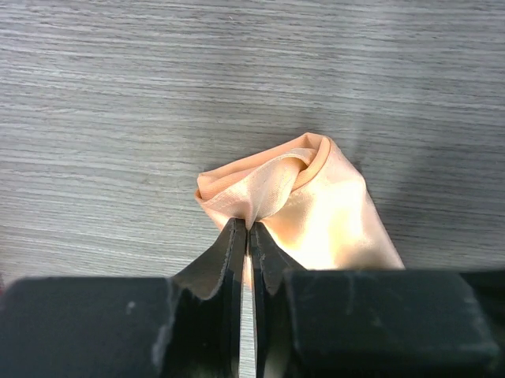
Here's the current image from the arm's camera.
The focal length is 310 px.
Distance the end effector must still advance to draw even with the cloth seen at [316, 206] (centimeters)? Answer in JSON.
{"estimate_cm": 0.7}
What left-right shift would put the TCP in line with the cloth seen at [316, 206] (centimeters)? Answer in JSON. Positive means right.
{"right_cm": 3.3}
